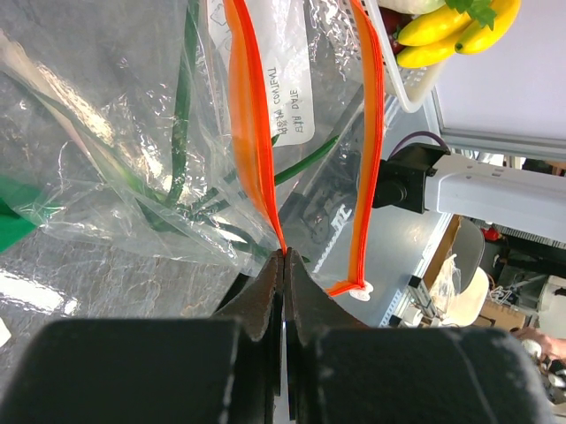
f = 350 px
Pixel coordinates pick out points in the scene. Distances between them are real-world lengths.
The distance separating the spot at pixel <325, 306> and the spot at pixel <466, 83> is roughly 69.5 cm.
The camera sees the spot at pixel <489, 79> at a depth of 60.9 cm.
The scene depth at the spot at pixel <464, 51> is 39.3 cm.
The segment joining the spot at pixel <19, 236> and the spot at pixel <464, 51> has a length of 46.6 cm.
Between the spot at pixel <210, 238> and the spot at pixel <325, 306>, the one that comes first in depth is the spot at pixel <325, 306>.
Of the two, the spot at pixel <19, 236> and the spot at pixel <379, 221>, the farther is the spot at pixel <379, 221>.
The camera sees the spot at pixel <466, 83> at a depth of 64.3 cm.
